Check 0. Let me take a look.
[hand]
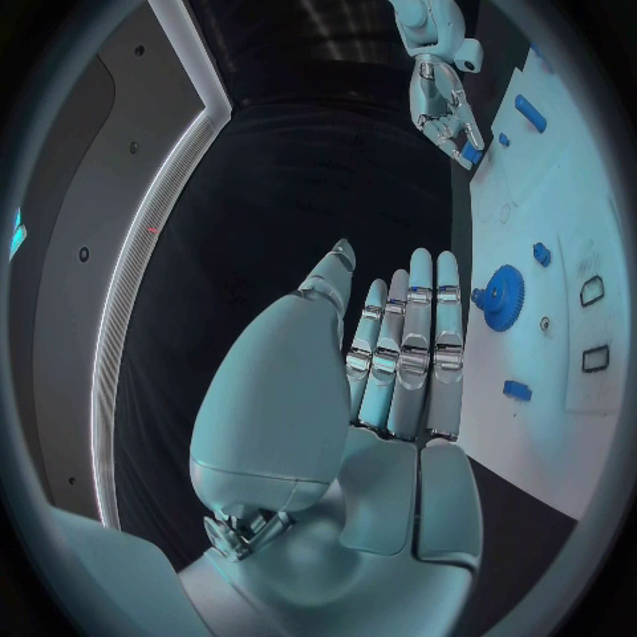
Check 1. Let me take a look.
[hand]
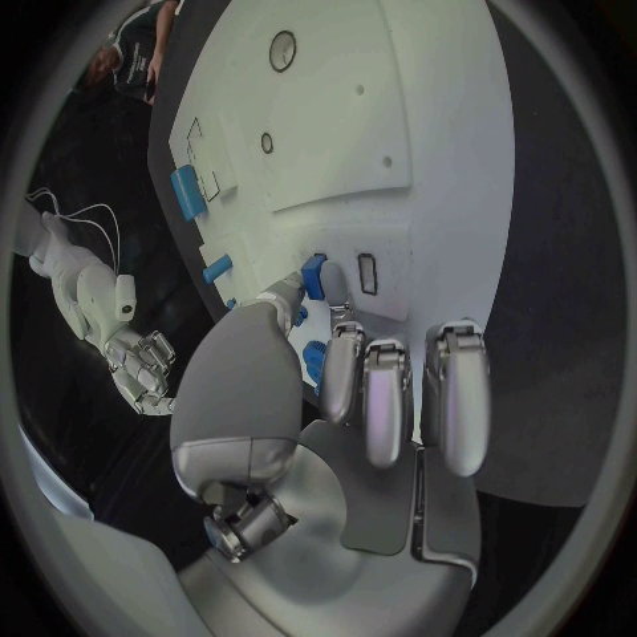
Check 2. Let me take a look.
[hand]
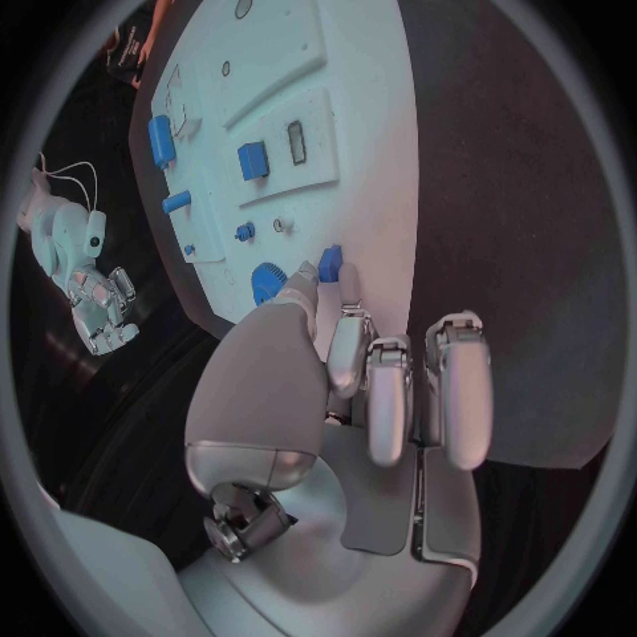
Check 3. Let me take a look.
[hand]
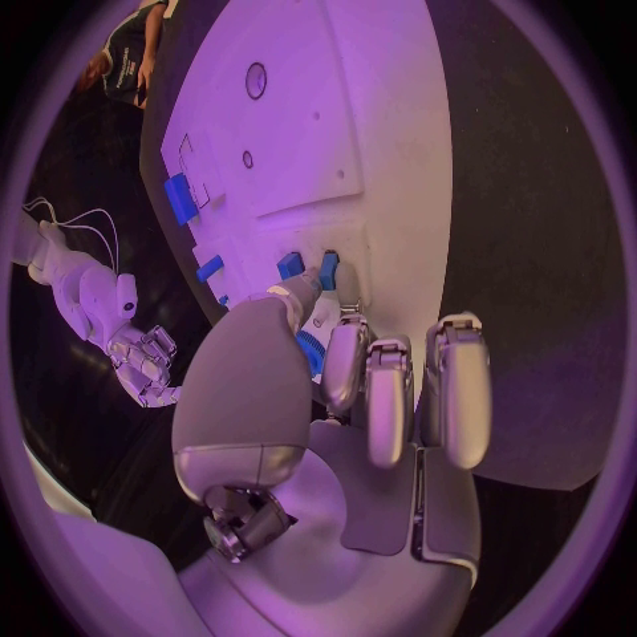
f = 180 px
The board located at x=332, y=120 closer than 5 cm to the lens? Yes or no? no
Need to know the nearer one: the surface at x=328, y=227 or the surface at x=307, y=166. the surface at x=307, y=166
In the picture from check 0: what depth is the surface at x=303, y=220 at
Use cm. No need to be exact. around 64 cm
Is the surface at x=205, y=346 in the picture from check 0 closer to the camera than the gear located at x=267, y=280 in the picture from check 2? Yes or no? no
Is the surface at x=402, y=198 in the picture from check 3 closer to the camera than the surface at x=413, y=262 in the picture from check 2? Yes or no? yes
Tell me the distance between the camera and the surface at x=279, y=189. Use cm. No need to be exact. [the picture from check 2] around 14 cm
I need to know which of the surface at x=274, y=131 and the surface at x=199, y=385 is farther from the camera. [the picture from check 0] the surface at x=274, y=131
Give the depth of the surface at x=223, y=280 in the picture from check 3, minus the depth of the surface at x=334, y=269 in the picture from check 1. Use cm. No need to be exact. 15 cm
